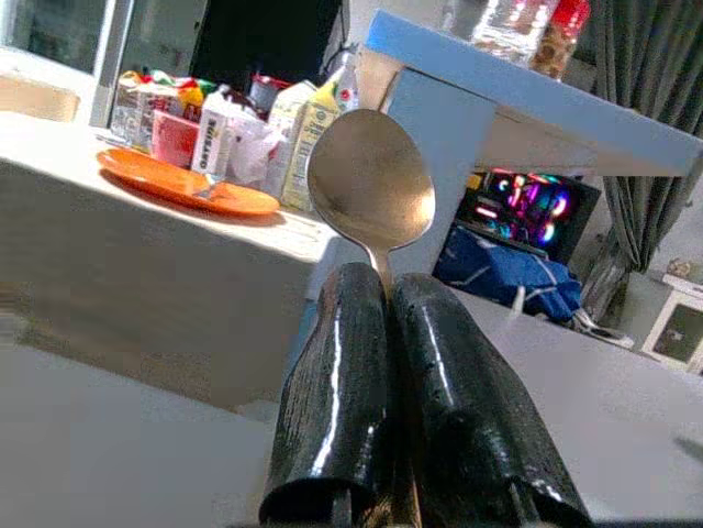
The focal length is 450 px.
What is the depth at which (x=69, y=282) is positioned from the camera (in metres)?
0.45

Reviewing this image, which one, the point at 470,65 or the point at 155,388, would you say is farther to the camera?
the point at 155,388

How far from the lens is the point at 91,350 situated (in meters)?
0.47

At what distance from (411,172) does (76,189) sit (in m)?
0.40

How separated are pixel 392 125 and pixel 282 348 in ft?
1.17

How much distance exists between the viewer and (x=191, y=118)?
852mm

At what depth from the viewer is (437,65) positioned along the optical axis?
39.4cm

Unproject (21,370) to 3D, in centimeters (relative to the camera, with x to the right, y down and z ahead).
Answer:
(-36.3, 12.0, 48.7)

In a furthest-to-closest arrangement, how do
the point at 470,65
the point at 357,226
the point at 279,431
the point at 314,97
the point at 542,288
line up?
the point at 542,288
the point at 314,97
the point at 470,65
the point at 357,226
the point at 279,431

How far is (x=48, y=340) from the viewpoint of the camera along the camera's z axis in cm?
47.4

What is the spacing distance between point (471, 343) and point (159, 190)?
453mm

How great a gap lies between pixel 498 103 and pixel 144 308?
1.304 ft

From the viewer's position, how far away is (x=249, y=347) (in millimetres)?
461

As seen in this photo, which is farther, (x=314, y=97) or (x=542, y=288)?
(x=542, y=288)

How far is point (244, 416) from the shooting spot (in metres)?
0.49

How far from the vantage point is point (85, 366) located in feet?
1.58

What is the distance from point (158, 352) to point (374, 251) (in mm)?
415

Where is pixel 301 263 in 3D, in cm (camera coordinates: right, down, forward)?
(-5.0, 0.3, 43.7)

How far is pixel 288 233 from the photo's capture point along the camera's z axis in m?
0.53

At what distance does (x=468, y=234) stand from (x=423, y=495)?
40.60 inches

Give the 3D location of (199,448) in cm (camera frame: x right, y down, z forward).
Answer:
(-17.4, 21.4, 50.6)

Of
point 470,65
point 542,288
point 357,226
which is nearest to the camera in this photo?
point 357,226

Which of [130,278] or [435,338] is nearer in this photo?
[435,338]
